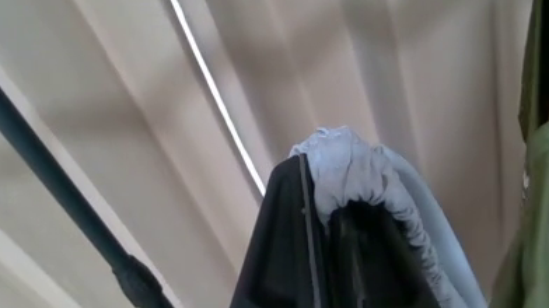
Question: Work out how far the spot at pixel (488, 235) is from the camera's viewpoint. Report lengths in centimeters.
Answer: 86.2 cm

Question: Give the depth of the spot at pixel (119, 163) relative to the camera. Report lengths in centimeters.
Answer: 62.0 cm

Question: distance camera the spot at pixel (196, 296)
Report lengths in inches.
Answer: 31.2 in

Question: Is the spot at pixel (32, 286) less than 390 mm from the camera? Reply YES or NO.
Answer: NO

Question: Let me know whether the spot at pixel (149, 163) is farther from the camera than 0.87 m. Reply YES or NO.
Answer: NO

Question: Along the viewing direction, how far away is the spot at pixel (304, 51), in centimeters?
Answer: 56.9 cm

